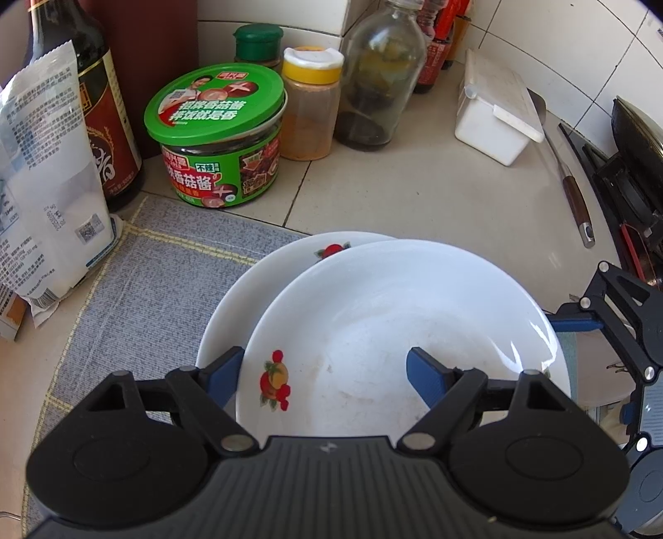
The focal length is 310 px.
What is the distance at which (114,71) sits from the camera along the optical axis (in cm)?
13.9

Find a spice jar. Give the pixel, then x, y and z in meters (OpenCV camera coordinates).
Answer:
(312, 103), at (-0.013, -0.139, 0.219)

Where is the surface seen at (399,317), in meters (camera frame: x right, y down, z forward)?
(0.038, 0.021, 0.163)

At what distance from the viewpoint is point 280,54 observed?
22.3 centimetres

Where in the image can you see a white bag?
(46, 174)

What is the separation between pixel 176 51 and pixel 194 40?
29mm

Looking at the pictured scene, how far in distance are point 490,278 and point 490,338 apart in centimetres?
3.6

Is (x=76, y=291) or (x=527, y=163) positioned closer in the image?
(x=76, y=291)

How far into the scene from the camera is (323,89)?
0.688 feet

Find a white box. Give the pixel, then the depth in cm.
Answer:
(493, 111), 27.4 cm

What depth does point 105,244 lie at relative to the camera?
17.7 cm

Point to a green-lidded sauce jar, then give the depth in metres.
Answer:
[214,137], 0.163 metres

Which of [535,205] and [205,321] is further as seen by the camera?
[535,205]

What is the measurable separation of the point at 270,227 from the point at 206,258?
0.174 ft

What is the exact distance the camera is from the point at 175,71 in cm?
19.7

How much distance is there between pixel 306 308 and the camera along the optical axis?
147mm

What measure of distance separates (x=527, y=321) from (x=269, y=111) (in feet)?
0.663

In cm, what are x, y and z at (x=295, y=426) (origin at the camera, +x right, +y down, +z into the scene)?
(-1.6, 6.9, 13.3)

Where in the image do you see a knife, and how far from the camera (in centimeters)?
[571,191], 33.3 centimeters

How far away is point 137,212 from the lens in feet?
0.688

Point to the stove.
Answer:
[612, 181]

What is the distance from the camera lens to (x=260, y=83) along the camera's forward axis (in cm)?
18.6
